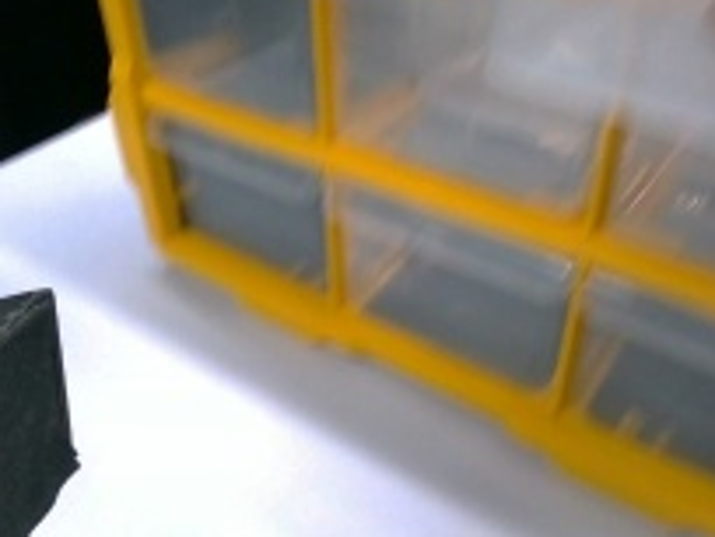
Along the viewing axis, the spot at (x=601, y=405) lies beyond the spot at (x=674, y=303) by 0.06 m.
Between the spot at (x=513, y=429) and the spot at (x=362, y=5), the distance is 0.19 m.
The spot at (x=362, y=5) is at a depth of 0.28 m.
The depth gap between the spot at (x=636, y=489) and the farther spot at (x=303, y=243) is 0.08 m.
